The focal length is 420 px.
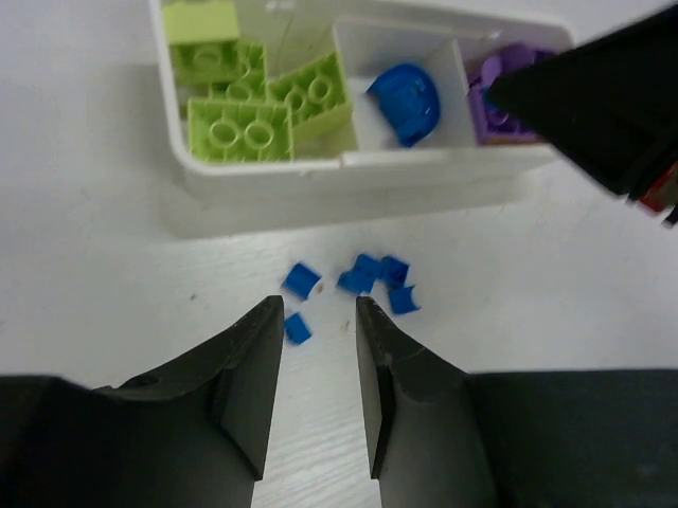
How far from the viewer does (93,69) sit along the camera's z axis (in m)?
0.215

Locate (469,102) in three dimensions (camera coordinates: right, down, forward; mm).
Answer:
(77, -95, 247)

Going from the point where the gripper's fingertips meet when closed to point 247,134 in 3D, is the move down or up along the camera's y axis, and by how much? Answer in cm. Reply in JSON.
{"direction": "up", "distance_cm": 7.5}

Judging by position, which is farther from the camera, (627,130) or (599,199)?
(599,199)

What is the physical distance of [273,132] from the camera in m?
0.204

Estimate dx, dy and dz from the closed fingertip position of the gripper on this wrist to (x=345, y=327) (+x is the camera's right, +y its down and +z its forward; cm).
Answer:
(0.8, 2.4, 9.6)

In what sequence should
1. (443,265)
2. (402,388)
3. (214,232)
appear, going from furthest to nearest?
(443,265) > (214,232) > (402,388)

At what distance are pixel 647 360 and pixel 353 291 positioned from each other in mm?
281

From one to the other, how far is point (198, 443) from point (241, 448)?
0.029 metres

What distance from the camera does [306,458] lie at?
222 millimetres

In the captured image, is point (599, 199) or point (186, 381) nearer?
point (186, 381)

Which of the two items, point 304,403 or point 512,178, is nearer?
point 304,403

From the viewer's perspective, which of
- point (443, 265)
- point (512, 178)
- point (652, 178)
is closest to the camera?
point (652, 178)

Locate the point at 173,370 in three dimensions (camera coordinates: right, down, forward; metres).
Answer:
(-0.033, 0.022, 0.081)

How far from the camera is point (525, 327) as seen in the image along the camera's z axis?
30.0cm

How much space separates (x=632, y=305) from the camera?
1.158 feet

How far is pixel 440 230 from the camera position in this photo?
0.285m

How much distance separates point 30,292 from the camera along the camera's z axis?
0.187m

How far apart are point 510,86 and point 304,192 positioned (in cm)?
11.8

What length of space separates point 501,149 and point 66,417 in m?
0.240

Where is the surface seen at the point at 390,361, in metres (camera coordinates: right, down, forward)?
(0.010, 0.021, 0.087)

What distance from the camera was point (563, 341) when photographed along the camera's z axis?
312mm

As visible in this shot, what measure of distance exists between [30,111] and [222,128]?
97 mm

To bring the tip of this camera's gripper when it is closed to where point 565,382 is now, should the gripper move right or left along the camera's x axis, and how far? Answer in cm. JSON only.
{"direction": "right", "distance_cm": 2.4}

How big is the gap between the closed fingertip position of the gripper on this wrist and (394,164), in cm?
9.0

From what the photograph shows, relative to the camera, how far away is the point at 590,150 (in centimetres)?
15.9

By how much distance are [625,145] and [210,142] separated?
16.9 cm
